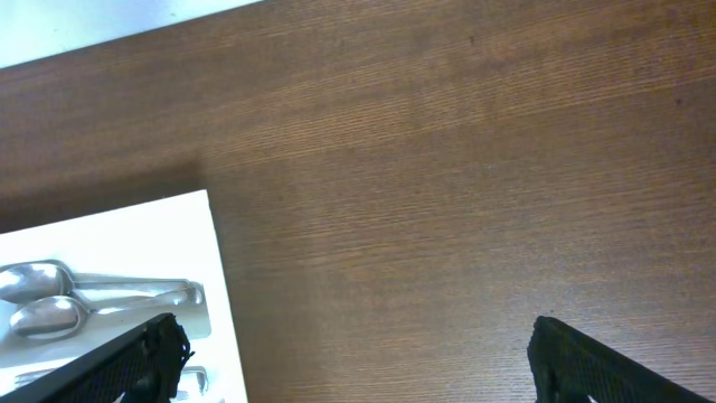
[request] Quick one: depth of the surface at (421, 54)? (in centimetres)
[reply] 30.4 cm.
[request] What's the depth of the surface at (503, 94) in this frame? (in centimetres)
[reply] 29.2 cm.
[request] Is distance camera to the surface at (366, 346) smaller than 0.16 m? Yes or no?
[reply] No.
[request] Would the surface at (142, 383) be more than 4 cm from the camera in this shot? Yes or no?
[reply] Yes.
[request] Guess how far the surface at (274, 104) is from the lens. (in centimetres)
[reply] 32.5 cm.
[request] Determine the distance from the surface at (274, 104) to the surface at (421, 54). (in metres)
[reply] 0.134 m.
